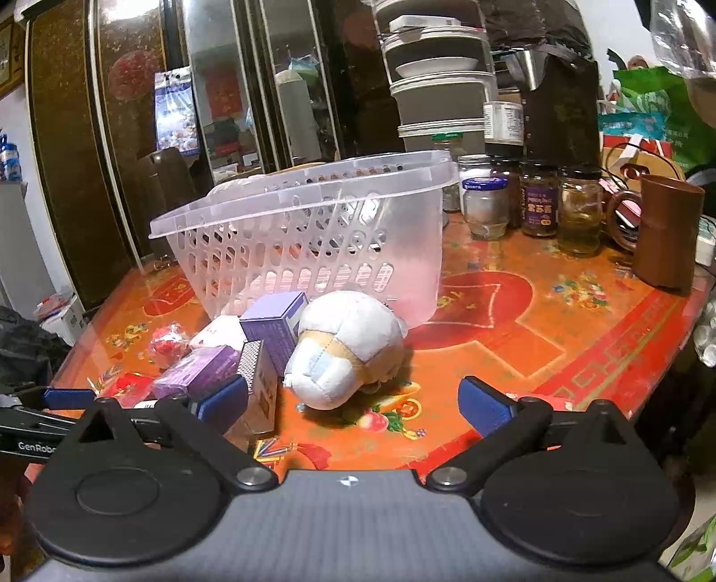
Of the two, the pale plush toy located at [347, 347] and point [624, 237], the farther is point [624, 237].
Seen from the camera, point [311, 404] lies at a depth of 187 mm.
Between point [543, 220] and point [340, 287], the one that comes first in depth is point [340, 287].
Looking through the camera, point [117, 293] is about 547 mm away.
